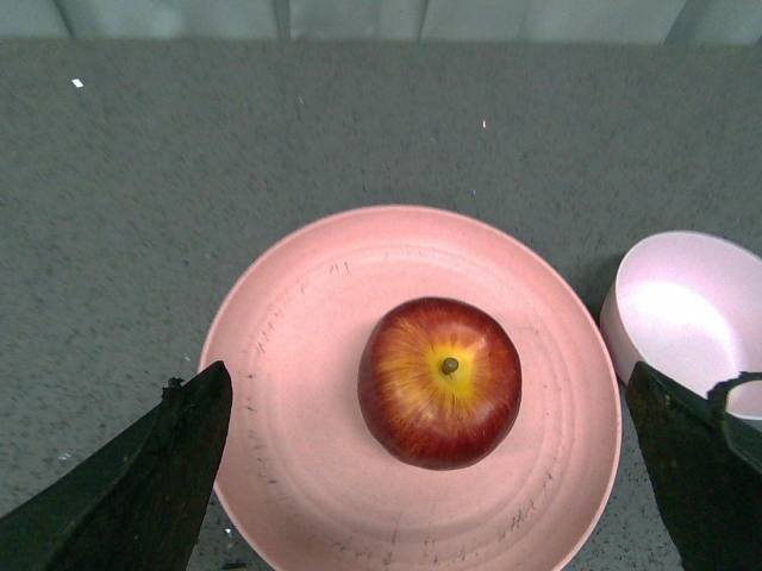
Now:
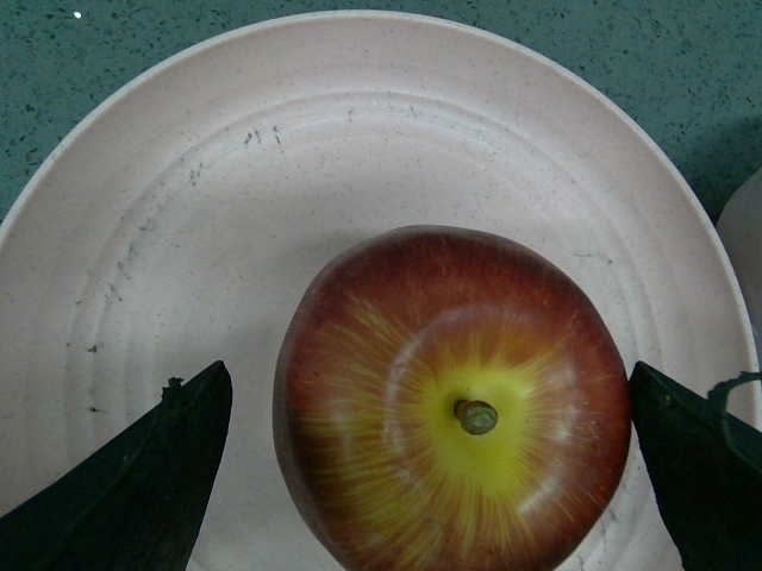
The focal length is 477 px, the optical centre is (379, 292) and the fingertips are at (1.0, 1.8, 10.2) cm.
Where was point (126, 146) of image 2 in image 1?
[273, 273]
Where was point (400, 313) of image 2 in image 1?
[418, 323]
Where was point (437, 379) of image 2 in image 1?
[433, 350]
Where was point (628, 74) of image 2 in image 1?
[543, 231]
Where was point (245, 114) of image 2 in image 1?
[331, 256]
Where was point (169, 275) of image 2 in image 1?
[289, 339]
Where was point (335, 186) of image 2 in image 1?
[378, 292]
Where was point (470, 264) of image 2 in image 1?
[444, 305]
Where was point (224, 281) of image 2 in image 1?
[319, 342]
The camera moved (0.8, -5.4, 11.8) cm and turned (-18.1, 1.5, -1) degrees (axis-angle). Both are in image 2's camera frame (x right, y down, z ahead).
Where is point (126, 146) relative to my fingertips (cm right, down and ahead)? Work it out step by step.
Match in image 1: (273, 273)
Lens distortion: small
Without the rotation = (273, 273) rotated by (18.1, -1.5, 1) degrees = (254, 112)
Disparity in x = 254 - 126 = 128 px
Pixels from centre = 254 - 379 = -125 px
Depth = (focal length * move right - pixels from centre * move ahead) / disparity = (477 * 0.8 - (-125) * 11.8) / 128 = (381.6 - (-1475)) / 128 = 1856.6 / 128 = 14.5 cm
Right of the camera = (x - centre x) * depth / focal length = (126 - 379) * 14.5 / 477 = -7.7 cm
Down from the camera = (y - centre y) * depth / focal length = (146 - 292) * 14.5 / 477 = -4.4 cm
Offset = (right, down, depth) - fingertips = (-7.7, -4.4, 14.5) - (1.0, 1.8, 10.2) = (-8.7, -6.2, 4.3) cm
Would the fingertips close on that exact spot? no
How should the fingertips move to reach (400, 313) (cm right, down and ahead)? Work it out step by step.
Match in image 1: (418, 323)
Lens distortion: small
Without the rotation = (418, 323) rotated by (18.1, -1.5, 1) degrees = (407, 170)
Disparity in y = 170 - 313 = -143 px
Pixels from centre = 170 - 292 = -122 px
Depth = (focal length * move down - pixels from centre * move ahead) / disparity = (477 * (-5.4) - (-122) * 11.8) / (-143) = (-2575.8 - (-1439.6)) / (-143) = -1136.2 / (-143) = 7.9 cm
Right of the camera = (x - centre x) * depth / focal length = (400 - 379) * 7.9 / 477 = 0.3 cm
Down from the camera = (y - centre y) * depth / focal length = (313 - 292) * 7.9 / 477 = 0.3 cm
Offset = (right, down, depth) - fingertips = (0.3, 0.3, 7.9) - (1.0, 1.8, 10.2) = (-0.7, -1.5, -2.3) cm
Would the fingertips close on that exact spot? no
